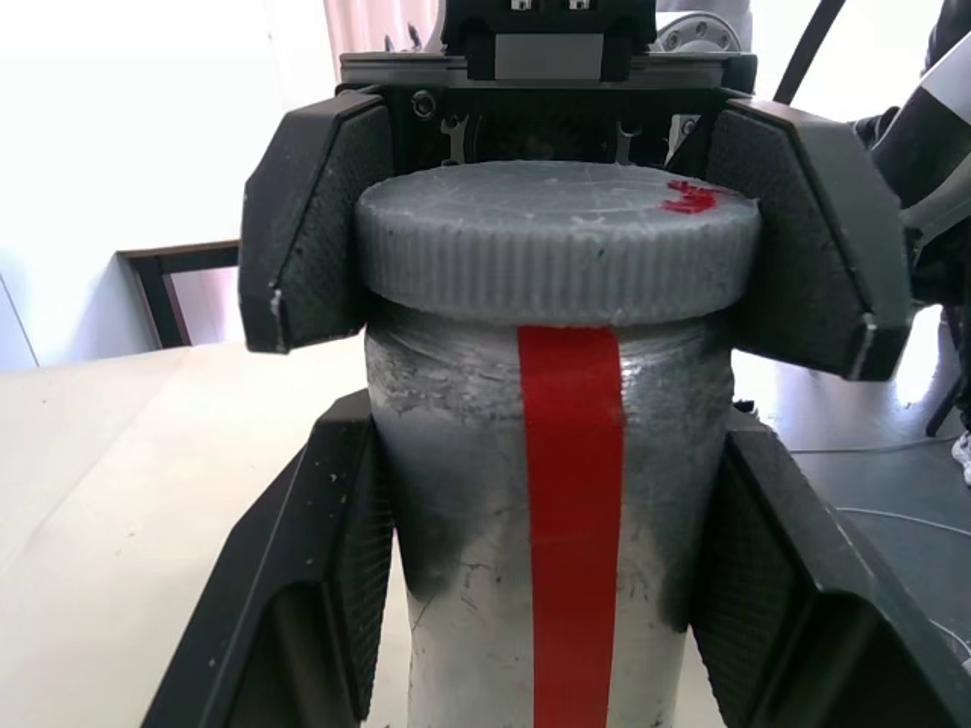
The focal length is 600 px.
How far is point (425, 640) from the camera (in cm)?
8.3
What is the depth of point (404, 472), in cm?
7.2
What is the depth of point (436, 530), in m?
0.071
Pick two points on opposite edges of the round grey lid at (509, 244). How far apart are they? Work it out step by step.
Actual size ~ 4.2 cm
Opposite edges: (358, 244), (756, 244)
Size in the image = 756 - 358 = 398 px
